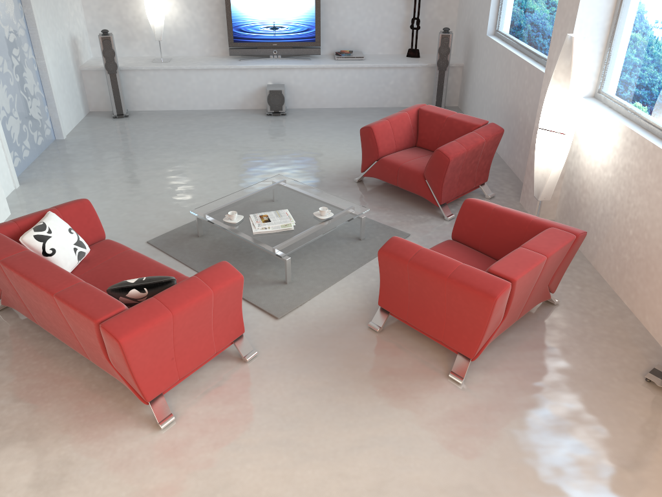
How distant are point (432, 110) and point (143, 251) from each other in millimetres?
3311

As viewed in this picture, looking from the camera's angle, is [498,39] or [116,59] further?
[116,59]

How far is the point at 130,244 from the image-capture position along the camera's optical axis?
16.9 feet

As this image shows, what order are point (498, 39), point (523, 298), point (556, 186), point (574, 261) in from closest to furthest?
point (523, 298) → point (574, 261) → point (556, 186) → point (498, 39)

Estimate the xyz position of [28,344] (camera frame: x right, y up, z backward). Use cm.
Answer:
(-209, -66, -396)

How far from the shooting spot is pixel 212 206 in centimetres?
515

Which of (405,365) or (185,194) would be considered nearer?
(405,365)

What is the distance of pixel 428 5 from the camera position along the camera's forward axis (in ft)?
28.1

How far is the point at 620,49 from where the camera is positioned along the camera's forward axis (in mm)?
4601

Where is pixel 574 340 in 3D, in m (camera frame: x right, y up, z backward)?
(1.71, -0.64, -4.03)

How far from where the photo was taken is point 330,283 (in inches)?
181

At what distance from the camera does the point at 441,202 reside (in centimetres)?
553

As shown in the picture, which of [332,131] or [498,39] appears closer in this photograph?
[498,39]

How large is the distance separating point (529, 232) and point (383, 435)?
179 centimetres

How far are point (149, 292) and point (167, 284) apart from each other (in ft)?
0.36

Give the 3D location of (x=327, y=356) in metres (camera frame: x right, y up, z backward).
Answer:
(-0.02, -0.73, -3.87)

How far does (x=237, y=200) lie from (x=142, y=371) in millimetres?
2354

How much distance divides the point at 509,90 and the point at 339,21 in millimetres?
3162

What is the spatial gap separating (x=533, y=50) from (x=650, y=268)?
10.4 ft

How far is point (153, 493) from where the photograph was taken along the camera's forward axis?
9.72 feet

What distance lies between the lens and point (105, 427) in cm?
333

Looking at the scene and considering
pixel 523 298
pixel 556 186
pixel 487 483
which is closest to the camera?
pixel 487 483

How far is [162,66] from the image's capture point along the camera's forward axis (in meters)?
8.15
